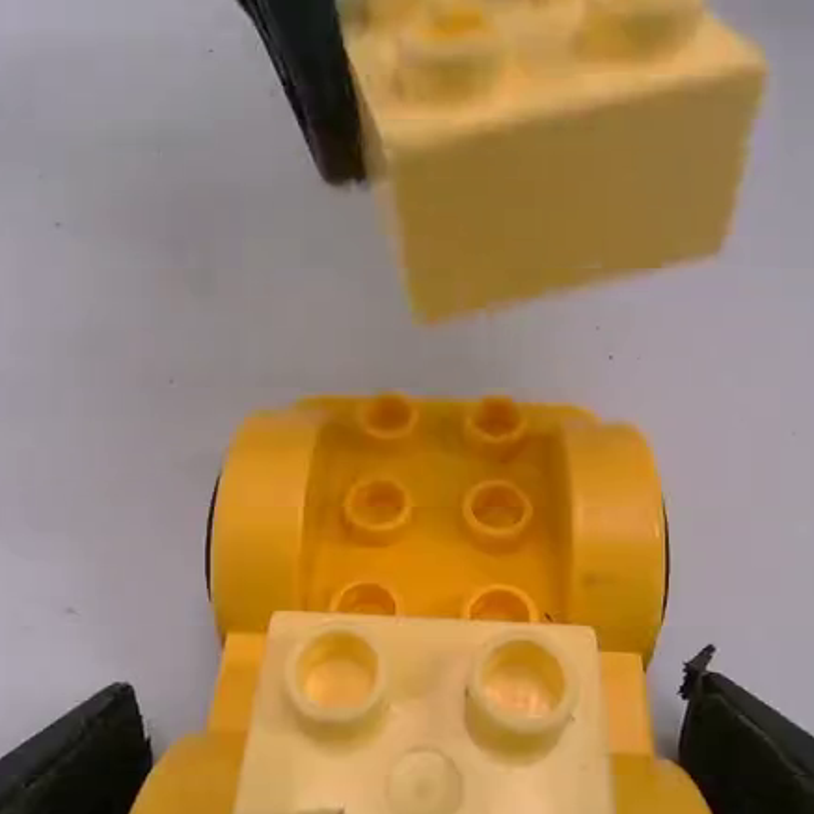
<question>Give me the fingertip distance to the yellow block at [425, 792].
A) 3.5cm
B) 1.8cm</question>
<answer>A)</answer>
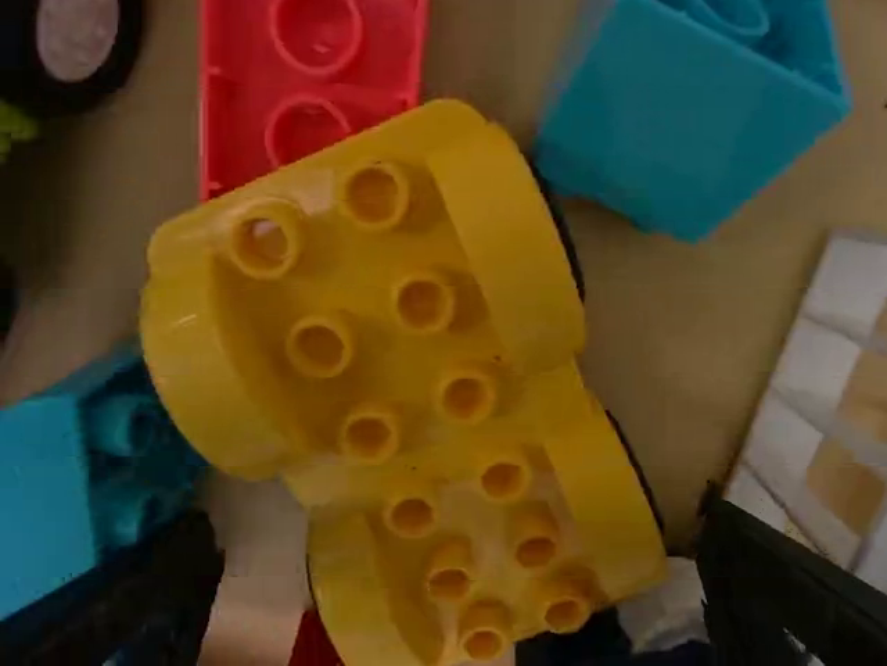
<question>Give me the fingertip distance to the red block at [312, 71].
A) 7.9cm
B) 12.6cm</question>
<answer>A)</answer>
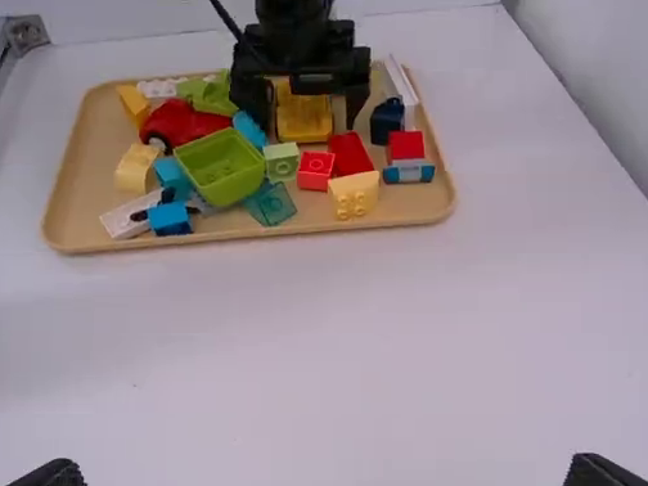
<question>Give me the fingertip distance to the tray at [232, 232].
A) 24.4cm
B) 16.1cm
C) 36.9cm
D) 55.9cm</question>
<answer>C)</answer>
